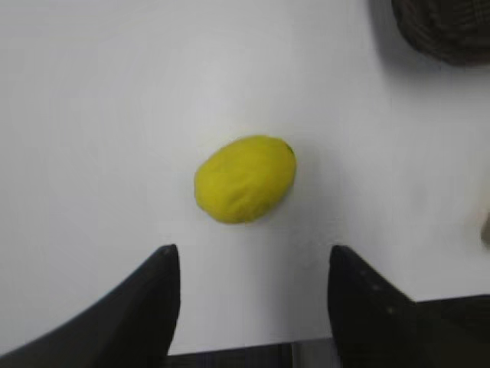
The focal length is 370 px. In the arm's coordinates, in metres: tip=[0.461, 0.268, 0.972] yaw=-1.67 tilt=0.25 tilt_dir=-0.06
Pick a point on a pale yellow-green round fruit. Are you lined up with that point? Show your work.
Pale yellow-green round fruit: at (245, 179)
Going straight down, the gripper lands at: (253, 192)
Gap right in the picture ≈ -0.006 m
Gap up in the picture ≈ 0.010 m
Picture right, in the arm's axes = (cos(yaw), sin(yaw)) = (cos(-1.67), sin(-1.67)) = (-0.099, -0.995)
Picture up, in the arm's axes = (-sin(yaw), cos(yaw)) = (0.995, -0.099)
Move = gap right × picture right + gap up × picture up = -0.006 × (-0.099, -0.995) + 0.010 × (0.995, -0.099) = (0.011, 0.005) m
Target = tip + move = (0.461, 0.268) + (0.011, 0.005) = (0.472, 0.273) m
Distance to move = √(0.011² + 0.005²) = 0.012 m
Lined up (within 0.02 m)? 0.012 < 0.02, so yes
